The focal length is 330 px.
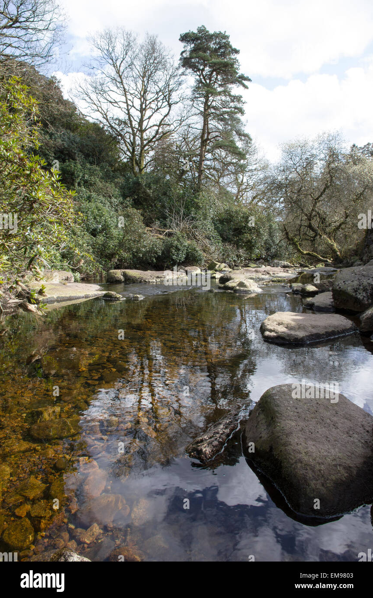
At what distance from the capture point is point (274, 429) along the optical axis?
2945 mm

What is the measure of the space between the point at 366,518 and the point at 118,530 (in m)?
1.82

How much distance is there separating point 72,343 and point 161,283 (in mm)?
9128

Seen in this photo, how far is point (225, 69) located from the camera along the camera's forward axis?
21000 mm

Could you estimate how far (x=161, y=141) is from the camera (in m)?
23.7

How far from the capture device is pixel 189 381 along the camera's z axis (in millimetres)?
4661

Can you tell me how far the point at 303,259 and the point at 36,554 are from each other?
2493 centimetres

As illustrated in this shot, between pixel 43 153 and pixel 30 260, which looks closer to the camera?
pixel 30 260

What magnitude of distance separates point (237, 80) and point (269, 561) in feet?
82.7

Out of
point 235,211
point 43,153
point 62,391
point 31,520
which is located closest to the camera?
point 31,520

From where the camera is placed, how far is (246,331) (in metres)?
7.32

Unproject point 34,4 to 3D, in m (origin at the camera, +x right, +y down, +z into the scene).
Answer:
(-5.46, -10.59, 11.72)

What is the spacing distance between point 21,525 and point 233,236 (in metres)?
21.7

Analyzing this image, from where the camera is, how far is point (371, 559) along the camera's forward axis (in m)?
2.15

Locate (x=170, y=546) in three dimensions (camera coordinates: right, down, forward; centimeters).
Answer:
(-11, 168, 221)

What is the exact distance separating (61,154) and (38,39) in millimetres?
8004

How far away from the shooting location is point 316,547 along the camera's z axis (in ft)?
7.22

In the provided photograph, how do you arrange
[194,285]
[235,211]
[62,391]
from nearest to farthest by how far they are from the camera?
[62,391]
[194,285]
[235,211]

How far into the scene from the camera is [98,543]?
2.20 meters

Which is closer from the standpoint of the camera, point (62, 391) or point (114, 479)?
point (114, 479)

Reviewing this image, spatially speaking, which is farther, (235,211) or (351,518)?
(235,211)

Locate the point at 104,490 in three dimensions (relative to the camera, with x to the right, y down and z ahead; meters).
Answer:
(-0.67, 1.56, 2.66)

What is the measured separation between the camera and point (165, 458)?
9.96 ft
